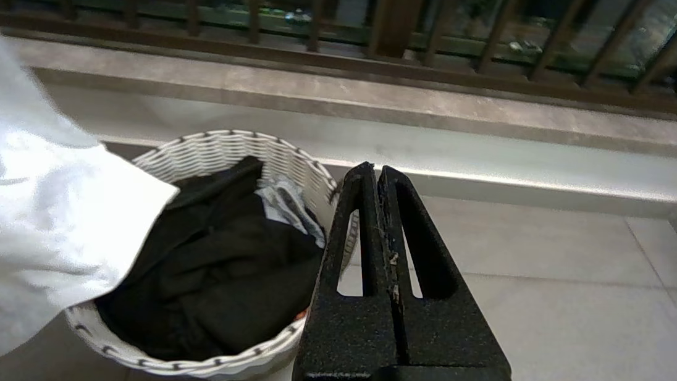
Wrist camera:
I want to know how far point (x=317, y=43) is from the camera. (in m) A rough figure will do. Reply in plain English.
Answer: Approximately 0.88 m.
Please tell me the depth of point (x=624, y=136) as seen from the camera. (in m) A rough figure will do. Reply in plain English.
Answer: Looks like 0.92 m.
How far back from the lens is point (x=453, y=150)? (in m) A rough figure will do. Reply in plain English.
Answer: About 1.00 m.
